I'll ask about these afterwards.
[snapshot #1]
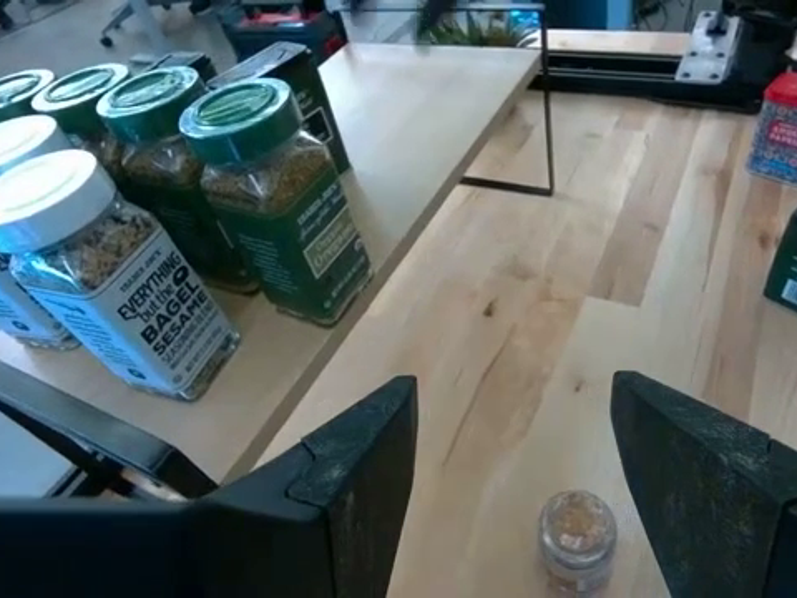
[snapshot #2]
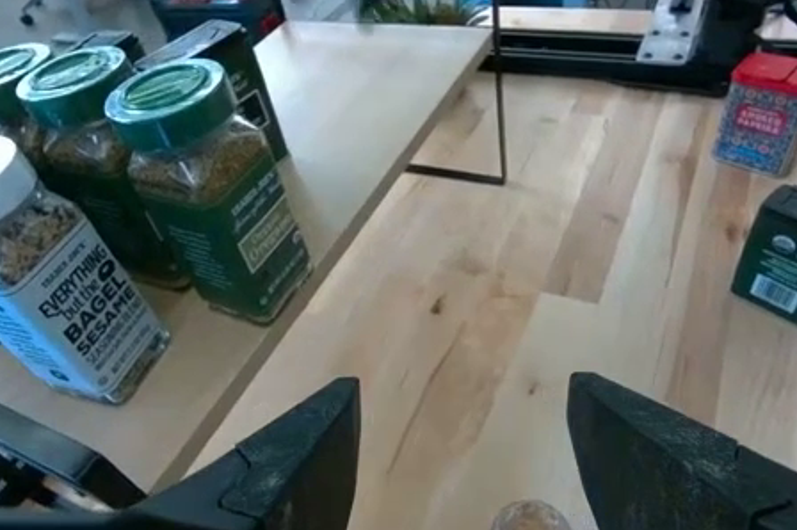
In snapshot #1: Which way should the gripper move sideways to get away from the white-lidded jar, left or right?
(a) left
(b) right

(b) right

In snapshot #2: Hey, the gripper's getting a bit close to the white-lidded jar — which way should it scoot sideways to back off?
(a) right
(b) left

(a) right

